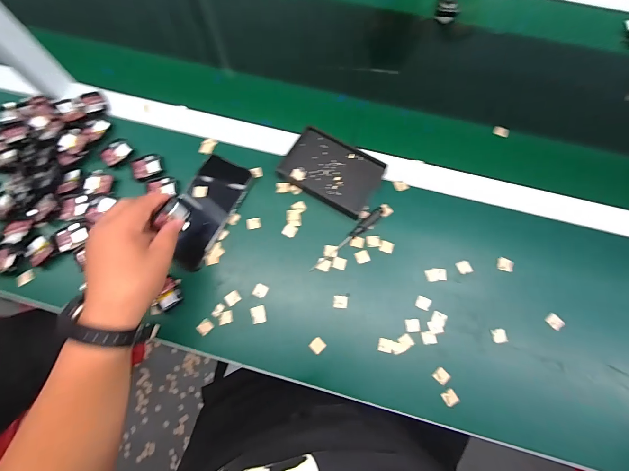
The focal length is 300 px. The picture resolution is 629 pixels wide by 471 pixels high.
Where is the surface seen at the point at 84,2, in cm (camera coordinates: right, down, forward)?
(-59.9, -60.8, 79.0)

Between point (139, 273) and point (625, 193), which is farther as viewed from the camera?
point (625, 193)

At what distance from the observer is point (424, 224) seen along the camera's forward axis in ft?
1.425

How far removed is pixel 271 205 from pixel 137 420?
1.001m

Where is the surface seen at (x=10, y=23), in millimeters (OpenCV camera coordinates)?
(-404, -282, 403)

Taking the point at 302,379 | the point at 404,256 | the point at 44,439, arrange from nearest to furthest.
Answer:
the point at 44,439, the point at 302,379, the point at 404,256

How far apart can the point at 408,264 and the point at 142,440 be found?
1088 mm

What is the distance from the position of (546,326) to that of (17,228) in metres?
0.725

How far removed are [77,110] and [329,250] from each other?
1.482ft

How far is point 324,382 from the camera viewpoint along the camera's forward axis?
0.376 meters

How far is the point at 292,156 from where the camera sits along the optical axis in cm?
44.4

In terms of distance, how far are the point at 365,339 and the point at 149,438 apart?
0.994 meters

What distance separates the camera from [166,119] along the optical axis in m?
0.485

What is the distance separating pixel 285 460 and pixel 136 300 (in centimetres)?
20.7

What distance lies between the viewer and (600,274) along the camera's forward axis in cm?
40.7

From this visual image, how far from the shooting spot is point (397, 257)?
418 millimetres

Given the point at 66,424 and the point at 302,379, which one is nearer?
the point at 66,424

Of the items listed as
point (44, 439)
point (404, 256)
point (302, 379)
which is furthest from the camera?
point (404, 256)

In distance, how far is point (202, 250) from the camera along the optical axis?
1.377 ft

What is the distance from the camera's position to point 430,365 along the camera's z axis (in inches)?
14.86

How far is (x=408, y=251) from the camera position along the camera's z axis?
0.421 m

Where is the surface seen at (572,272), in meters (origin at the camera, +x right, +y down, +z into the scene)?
(0.347, 0.050, 0.408)

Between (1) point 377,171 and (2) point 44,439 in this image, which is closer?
(2) point 44,439
